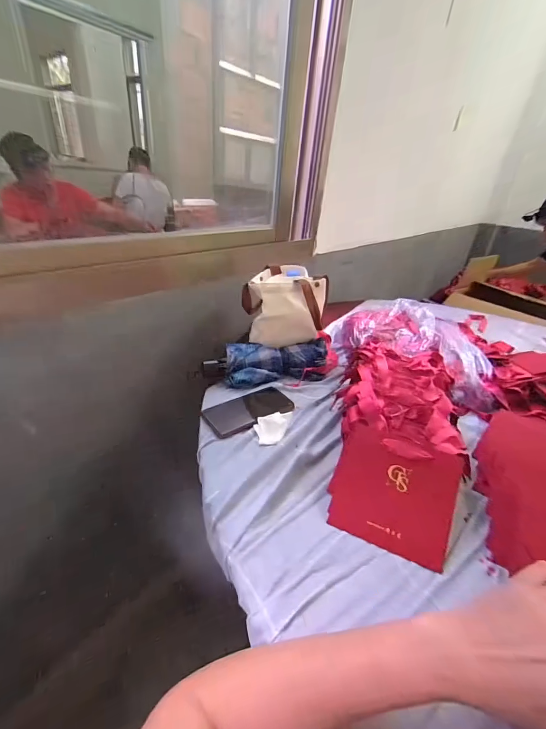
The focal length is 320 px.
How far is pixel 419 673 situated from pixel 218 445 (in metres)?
0.355

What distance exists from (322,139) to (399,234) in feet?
2.962

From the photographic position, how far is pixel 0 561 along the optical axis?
58.8cm

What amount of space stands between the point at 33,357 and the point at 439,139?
1820 millimetres

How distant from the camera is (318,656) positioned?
265 millimetres

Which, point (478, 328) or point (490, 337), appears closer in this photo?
point (478, 328)

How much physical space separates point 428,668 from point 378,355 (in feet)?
1.588

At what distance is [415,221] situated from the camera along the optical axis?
157.9 cm

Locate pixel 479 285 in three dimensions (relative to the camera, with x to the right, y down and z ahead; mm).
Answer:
(1205, -462, 1874)

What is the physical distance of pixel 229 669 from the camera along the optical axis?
26.8cm

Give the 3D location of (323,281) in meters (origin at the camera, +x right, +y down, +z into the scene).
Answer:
(0.108, -0.178, 0.686)

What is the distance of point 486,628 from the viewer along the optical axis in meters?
0.233

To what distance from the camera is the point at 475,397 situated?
2.135ft

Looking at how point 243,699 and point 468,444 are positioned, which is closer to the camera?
point 243,699

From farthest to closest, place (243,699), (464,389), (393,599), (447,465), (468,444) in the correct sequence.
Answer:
(464,389)
(468,444)
(447,465)
(393,599)
(243,699)

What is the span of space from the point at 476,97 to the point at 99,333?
6.178ft

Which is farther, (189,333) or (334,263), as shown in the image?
(334,263)

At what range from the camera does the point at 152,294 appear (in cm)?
77.9

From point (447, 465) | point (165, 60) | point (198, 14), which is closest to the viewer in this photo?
point (447, 465)

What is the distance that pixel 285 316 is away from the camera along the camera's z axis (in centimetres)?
68.3

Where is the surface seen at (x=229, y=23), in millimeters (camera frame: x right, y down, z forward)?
(-149, -1168, 1100)

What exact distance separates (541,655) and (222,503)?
327mm

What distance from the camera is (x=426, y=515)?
40.2 centimetres
